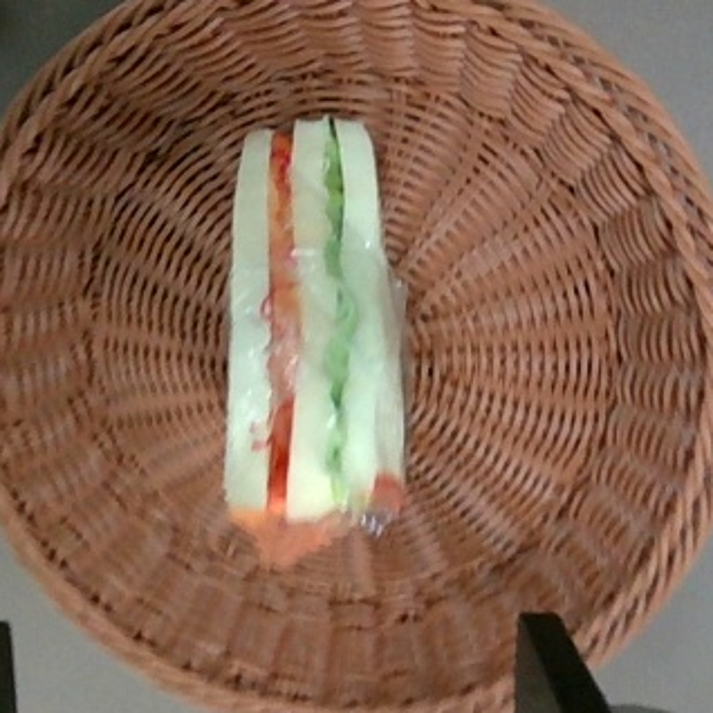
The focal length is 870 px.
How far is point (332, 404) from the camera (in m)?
0.250
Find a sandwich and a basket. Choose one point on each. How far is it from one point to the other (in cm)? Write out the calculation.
Sandwich: at (312, 323), depth ~ 26.2 cm
Basket: at (568, 346), depth ~ 33.7 cm
Gap across the image ~ 9.2 cm
Depth gap = 33.7 - 26.2 = 7.5 cm
Distance = sqrt(gap across the image**2 + depth gap**2) = sqrt(9.2**2 + 7.5**2) = 11.9 cm
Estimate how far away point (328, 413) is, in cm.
24.8
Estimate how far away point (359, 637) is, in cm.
35.9
